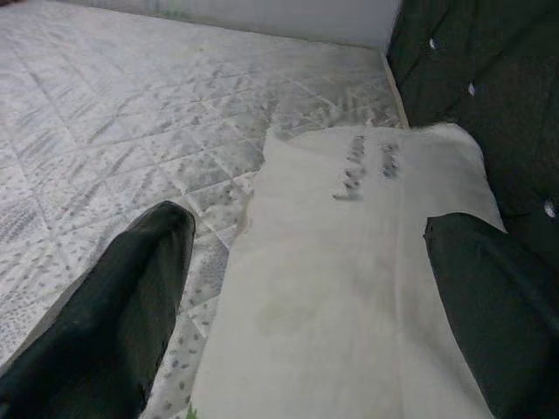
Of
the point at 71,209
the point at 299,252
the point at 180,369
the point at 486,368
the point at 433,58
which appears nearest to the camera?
the point at 486,368

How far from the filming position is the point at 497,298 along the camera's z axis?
0.238 feet

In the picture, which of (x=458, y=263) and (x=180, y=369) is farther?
(x=180, y=369)

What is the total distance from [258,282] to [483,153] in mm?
388

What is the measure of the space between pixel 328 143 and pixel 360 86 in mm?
587

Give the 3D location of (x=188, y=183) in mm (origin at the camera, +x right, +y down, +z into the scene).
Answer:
(-162, -38, 619)

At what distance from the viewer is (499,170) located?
0.469 m

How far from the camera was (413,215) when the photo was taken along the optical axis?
14.02 inches

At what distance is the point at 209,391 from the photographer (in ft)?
0.957

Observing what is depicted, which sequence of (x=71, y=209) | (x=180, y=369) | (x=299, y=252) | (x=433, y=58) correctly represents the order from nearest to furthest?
1. (x=299, y=252)
2. (x=180, y=369)
3. (x=71, y=209)
4. (x=433, y=58)

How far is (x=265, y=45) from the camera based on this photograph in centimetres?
115.1

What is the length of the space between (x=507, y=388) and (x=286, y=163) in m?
0.435

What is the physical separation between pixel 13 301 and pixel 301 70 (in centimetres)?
88.0

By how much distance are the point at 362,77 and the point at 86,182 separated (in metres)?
0.796

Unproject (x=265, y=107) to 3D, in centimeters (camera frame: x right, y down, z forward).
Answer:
(-3.8, -23.4, 85.2)

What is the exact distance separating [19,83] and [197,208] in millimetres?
584

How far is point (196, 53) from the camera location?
1.043m

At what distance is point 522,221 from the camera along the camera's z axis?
0.409 meters

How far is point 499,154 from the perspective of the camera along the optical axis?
47.5cm

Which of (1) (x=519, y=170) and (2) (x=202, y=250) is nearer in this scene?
(1) (x=519, y=170)

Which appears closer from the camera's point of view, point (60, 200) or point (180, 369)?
point (180, 369)

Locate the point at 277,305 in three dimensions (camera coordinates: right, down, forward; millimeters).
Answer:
(-3, 85, 302)

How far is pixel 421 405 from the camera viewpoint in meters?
0.227
